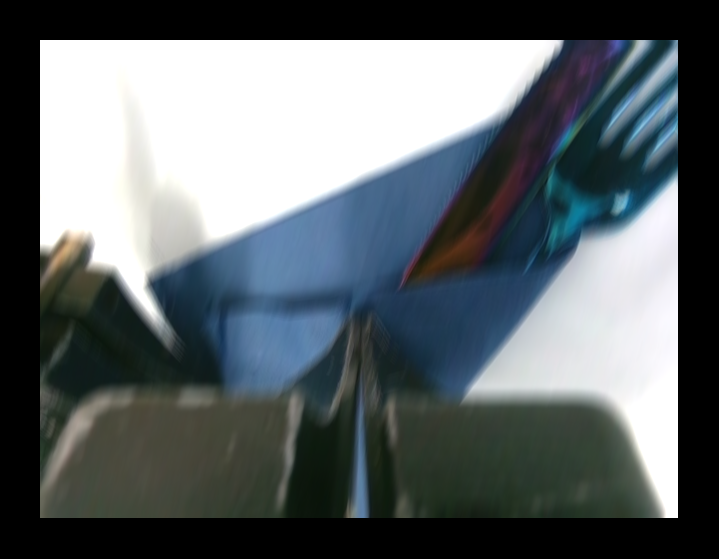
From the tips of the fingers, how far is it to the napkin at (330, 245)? Roughly 0.032 metres.
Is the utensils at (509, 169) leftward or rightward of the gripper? Right.
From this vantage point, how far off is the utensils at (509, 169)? Roughly 0.104 metres.
